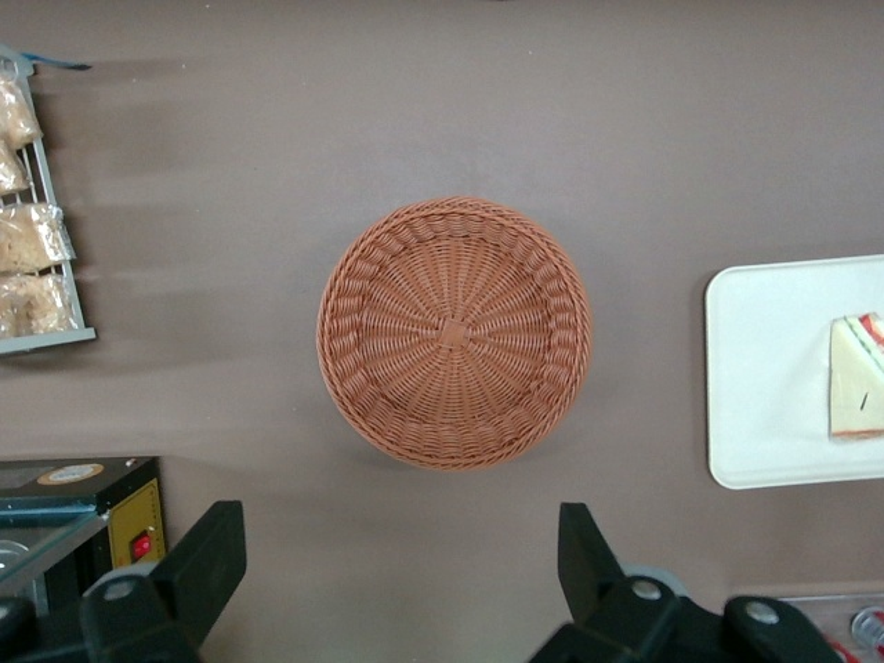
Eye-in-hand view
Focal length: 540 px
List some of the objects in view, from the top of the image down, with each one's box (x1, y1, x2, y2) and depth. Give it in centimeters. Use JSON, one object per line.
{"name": "gray wire basket", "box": [0, 44, 95, 355], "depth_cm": 59.9}
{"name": "brown wicker basket", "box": [318, 198, 591, 470], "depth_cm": 61.2}
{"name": "packaged bread", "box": [0, 203, 73, 273], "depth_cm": 57.8}
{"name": "white rectangular tray", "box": [706, 256, 884, 489], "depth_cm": 62.1}
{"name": "packaged bread", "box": [0, 273, 77, 336], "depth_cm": 57.9}
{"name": "packaged bread", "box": [0, 289, 21, 340], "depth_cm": 57.1}
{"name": "black and yellow machine", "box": [0, 457, 166, 615], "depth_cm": 51.2}

